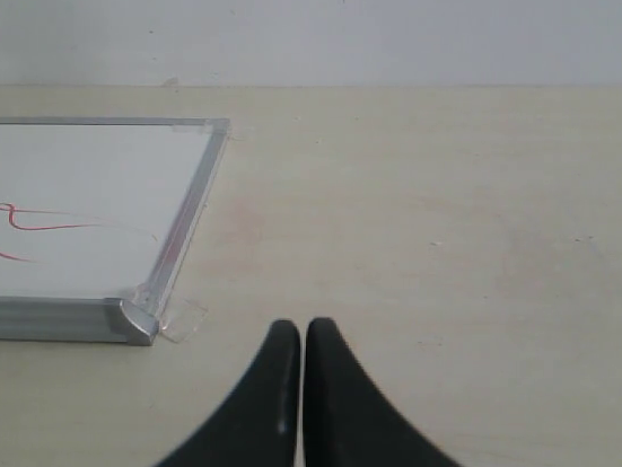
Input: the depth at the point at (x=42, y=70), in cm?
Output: About 68.2 cm from the camera.
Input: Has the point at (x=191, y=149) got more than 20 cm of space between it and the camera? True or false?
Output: true
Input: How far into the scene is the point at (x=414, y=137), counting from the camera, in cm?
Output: Roughly 53.6 cm from the viewpoint.
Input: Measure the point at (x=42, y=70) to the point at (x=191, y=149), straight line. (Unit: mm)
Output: It comes to 309 mm.
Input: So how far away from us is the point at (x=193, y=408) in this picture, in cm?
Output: 30.3 cm or so.
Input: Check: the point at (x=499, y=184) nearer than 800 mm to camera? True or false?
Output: true
